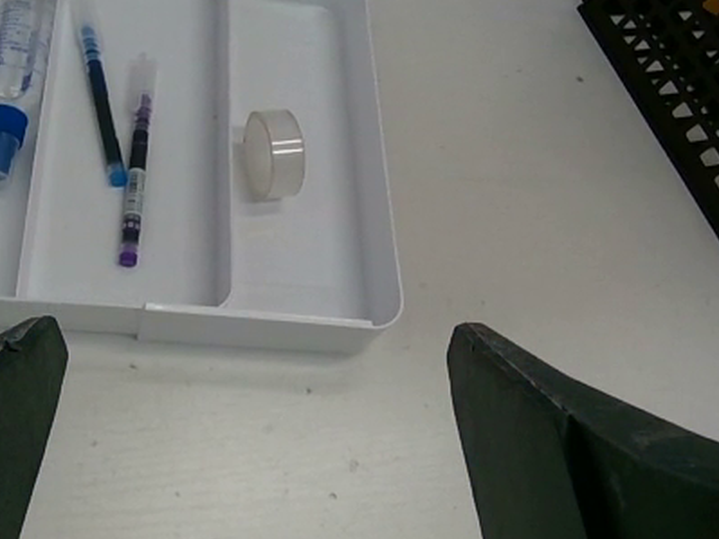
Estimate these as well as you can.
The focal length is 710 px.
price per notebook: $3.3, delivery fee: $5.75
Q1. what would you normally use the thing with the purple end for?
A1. writing or drawing

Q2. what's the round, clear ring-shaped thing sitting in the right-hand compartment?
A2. a roll of clear tape

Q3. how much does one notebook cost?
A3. one notebook costs $3.3.

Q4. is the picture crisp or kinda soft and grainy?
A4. a bit soft and grainy

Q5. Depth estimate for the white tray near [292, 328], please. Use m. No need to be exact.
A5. about 0.36 metres

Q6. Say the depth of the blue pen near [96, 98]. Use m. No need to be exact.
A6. about 0.40 metres

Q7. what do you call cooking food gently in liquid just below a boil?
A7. simmering

